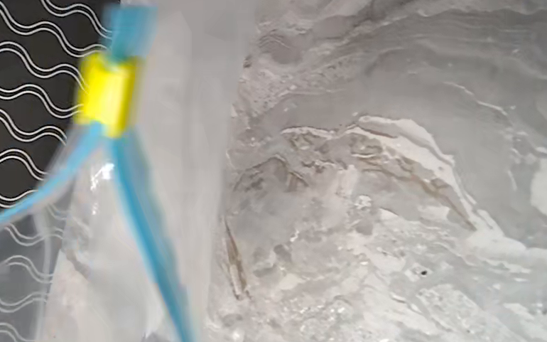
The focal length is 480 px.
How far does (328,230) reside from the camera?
30.3 centimetres

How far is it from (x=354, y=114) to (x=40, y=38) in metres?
0.445

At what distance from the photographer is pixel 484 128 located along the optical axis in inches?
10.25

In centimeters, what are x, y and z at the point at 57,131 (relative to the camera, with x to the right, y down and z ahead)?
(-28.7, -4.9, 58.7)

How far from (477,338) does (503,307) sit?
0.016m

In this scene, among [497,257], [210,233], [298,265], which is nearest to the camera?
[497,257]

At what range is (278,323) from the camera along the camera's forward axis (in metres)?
0.312

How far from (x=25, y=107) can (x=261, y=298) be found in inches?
16.14

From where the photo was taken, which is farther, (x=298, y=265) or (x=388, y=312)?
(x=298, y=265)

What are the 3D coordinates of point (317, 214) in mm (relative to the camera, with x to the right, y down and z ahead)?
(22, 23, 310)

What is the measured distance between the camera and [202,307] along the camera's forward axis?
1.176 feet

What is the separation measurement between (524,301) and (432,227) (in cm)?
4.5

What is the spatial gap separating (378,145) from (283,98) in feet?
0.265

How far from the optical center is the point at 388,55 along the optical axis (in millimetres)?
301

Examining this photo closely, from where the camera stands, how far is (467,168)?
261 mm

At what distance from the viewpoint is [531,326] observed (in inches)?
9.25

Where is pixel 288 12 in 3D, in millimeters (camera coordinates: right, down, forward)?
(8, -110, 361)

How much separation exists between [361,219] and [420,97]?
0.069 m

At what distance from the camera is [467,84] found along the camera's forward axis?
0.269 m

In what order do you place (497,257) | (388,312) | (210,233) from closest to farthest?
(497,257) → (388,312) → (210,233)

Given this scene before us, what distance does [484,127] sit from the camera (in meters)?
0.261

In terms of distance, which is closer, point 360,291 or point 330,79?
point 360,291
